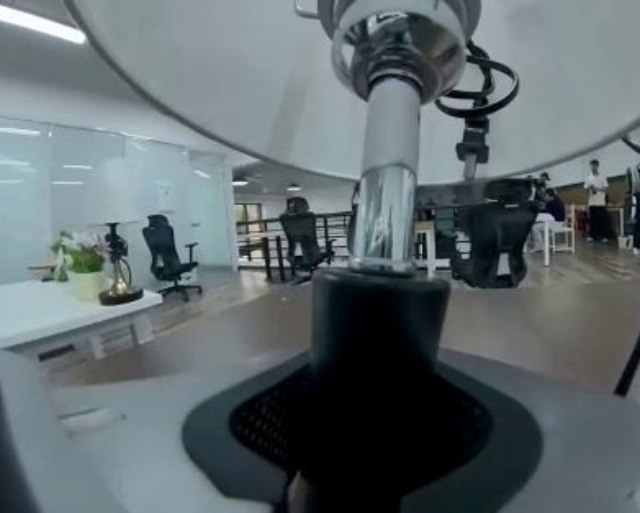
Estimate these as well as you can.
What is the direct line distance between the point at (439, 84) and the point at (534, 210)?
a) 321.9 centimeters b) 43.9 centimeters c) 165.7 centimeters d) 85.3 centimeters
c)
What is the direct line distance between the point at (220, 231) and the point at (295, 310)?
a) 2065.8 centimeters b) 1252.3 centimeters c) 759.1 centimeters d) 460.2 centimeters
d)
What is the direct line distance between the point at (531, 317) and the point at (411, 25)?
a) 41.1 centimeters b) 161.5 centimeters c) 319.9 centimeters d) 81.5 centimeters
a)
Would you say the point at (531, 317) or the point at (220, 231) is farther from the camera?
a) the point at (220, 231) b) the point at (531, 317)
a)
What's the z-distance of the point at (295, 310) from the camera?
a) 50.8 centimeters b) 31.8 centimeters c) 129.4 centimeters d) 81.1 centimeters
a)
Distance of the point at (439, 84) from the lens?
a) 3.6 centimeters b) 7.0 centimeters
b)
Give the depth of the point at (411, 25) relative to the camera.
a) 3.4 centimeters b) 5.6 centimeters
b)
How far does the point at (534, 210) lie from the point of view of this shot?
a) 213.1 centimeters b) 61.1 centimeters c) 114.1 centimeters d) 32.7 centimeters
c)
